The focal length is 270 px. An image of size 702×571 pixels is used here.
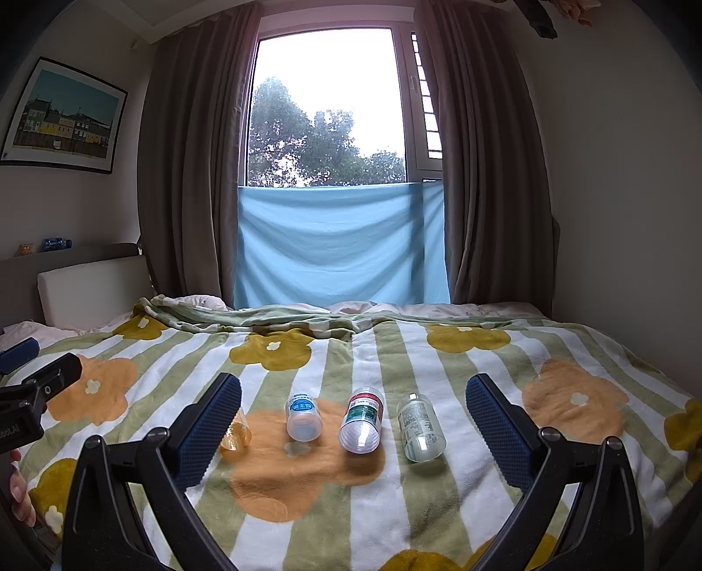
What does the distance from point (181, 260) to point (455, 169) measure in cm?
133.2

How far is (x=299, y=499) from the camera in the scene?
0.280 metres

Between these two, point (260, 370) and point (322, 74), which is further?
point (322, 74)

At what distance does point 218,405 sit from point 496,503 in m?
0.355

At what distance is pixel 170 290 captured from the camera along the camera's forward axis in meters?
1.134

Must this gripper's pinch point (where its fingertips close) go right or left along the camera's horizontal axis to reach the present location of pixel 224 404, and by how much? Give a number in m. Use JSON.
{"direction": "left", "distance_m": 0.052}

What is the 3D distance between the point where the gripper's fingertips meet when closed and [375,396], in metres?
0.336

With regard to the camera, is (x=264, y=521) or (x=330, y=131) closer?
(x=264, y=521)

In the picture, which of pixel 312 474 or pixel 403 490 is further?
pixel 312 474

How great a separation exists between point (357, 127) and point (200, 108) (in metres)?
0.819

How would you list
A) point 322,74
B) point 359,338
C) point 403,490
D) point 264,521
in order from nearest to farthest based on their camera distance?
1. point 264,521
2. point 403,490
3. point 359,338
4. point 322,74

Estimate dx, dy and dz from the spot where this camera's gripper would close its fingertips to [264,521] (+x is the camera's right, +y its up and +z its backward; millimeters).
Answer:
(-108, -239, -108)

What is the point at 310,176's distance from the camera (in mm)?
1257

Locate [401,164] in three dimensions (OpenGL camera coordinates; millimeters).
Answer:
(259, 693, -1250)

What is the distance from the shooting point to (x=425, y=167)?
3.975 ft

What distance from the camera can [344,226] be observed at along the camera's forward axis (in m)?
1.276

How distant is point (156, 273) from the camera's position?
1.095 meters

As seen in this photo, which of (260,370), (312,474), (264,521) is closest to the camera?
(264,521)

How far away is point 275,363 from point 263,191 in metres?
0.934

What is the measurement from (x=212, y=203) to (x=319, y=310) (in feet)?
2.306

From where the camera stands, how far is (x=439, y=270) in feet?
4.252

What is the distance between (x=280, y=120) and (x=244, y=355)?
1218 mm

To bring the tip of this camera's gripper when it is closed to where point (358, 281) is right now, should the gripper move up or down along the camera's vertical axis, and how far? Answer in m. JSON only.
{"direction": "up", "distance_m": 0.126}

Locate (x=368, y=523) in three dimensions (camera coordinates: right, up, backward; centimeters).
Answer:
(2.0, -26.2, -23.4)

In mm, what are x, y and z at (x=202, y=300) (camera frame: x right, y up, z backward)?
(-590, -3, -952)

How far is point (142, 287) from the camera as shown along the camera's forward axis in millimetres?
1025

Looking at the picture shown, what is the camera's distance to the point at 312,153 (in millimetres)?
1229
